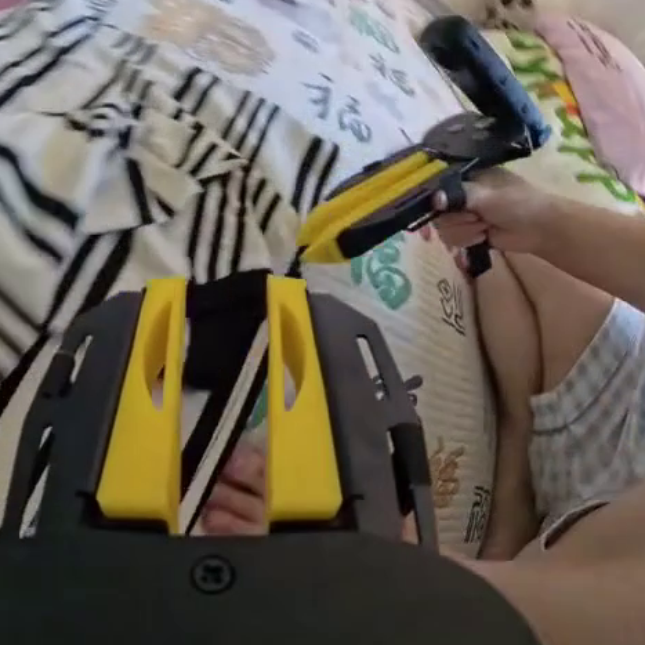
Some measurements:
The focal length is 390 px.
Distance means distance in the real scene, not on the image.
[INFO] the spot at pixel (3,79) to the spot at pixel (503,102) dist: 0.37 m
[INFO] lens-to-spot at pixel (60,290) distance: 0.19 m
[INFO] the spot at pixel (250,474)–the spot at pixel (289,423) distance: 0.19 m
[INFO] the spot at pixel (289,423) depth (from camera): 0.08 m
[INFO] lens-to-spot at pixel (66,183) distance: 0.20 m
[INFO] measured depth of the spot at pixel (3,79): 0.18 m
